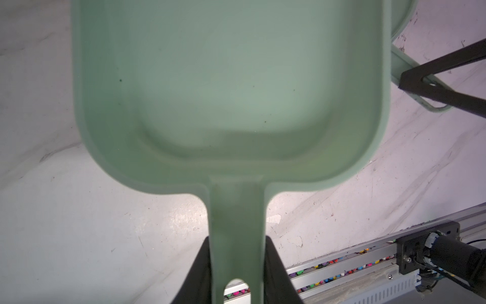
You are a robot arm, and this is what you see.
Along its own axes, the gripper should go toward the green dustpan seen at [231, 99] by zero centimetres to the left and seven centimetres up.
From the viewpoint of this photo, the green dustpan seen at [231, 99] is ten centimetres away.
